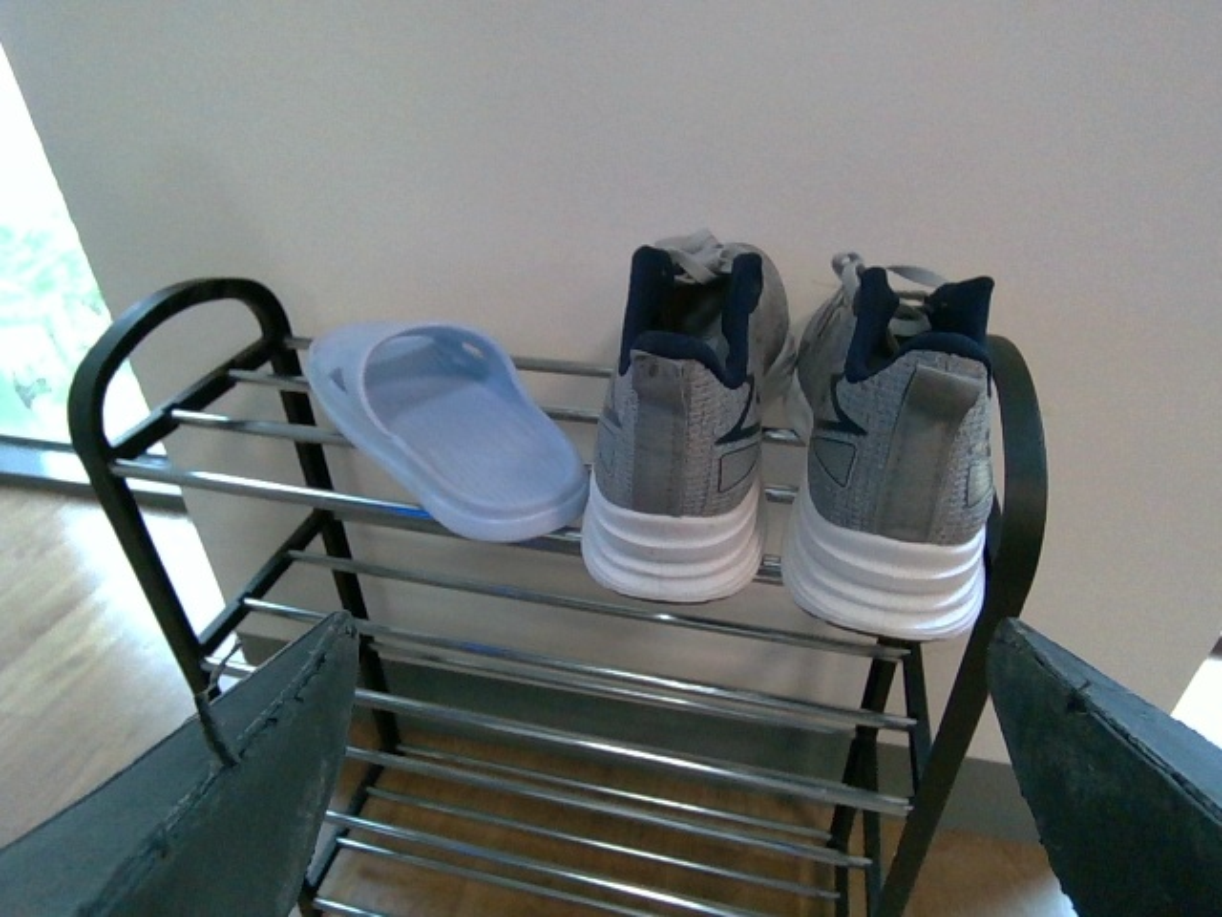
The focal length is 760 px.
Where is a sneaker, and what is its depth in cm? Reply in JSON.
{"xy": [673, 530], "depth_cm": 31.1}
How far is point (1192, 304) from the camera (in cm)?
46.1
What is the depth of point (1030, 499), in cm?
26.6
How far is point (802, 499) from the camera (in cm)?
31.8
